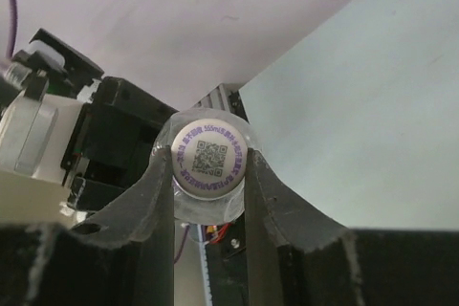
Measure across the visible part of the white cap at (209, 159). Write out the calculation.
True size ≈ 2.9 cm
Opposite edges: (209, 119), (209, 199)
Size in the image = 199 − 119 = 80 px
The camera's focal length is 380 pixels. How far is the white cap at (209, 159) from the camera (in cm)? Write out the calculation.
Depth = focal length × true size / size in the image = 380 × 2.9 / 80 = 13.8 cm
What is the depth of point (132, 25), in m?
0.759
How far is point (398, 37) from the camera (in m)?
0.602
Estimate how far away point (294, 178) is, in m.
0.600
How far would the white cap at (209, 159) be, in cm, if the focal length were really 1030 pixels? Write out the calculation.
Depth = focal length × true size / size in the image = 1030 × 2.9 / 80 = 37.3 cm
